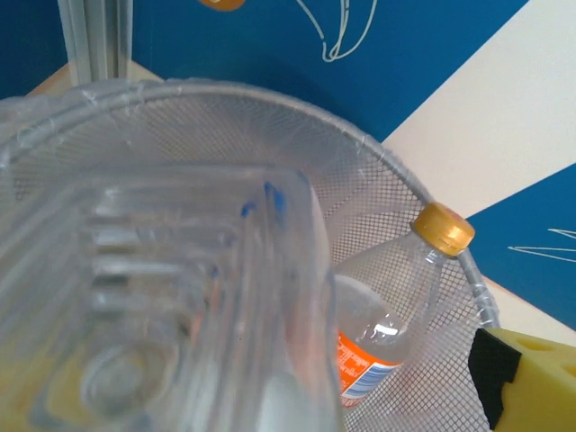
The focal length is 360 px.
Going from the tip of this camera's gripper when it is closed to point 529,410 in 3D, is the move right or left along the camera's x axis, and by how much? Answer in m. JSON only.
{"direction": "right", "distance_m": 0.048}

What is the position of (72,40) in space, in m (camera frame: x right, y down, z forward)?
(-0.192, -0.156, 0.311)

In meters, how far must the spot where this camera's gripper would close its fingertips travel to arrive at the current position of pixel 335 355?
0.116

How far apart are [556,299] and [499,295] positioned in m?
0.059

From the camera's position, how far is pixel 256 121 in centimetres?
21.7

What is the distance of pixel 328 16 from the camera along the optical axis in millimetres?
255

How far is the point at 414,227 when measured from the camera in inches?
7.90

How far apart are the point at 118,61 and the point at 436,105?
301 millimetres

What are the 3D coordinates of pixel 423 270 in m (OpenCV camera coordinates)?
(0.078, 0.032, 0.204)

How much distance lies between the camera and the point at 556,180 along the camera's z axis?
29.1 centimetres

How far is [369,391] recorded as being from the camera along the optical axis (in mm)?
220

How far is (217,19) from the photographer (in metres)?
0.288

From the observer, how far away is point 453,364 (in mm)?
203

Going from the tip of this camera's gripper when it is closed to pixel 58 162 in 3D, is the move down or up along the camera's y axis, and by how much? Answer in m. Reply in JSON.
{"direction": "up", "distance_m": 0.058}

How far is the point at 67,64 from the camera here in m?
0.334

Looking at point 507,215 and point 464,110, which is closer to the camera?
point 464,110

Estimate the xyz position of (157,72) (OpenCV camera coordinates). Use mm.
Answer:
(-133, -146, 358)

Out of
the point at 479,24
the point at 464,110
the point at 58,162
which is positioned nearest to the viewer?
the point at 58,162

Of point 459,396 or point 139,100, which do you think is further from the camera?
point 459,396

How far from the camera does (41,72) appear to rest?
0.305 m

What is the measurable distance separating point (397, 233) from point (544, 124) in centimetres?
14.4

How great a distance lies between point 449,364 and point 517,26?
0.692ft

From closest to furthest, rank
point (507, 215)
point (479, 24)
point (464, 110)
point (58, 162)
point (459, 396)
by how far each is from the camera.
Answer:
point (58, 162)
point (459, 396)
point (479, 24)
point (464, 110)
point (507, 215)

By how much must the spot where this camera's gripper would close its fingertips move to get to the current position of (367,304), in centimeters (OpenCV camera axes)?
(4.5, 1.8, 11.4)

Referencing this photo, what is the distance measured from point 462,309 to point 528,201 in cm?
17.5

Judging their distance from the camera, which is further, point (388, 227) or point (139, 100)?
point (388, 227)

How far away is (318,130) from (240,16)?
13.3cm
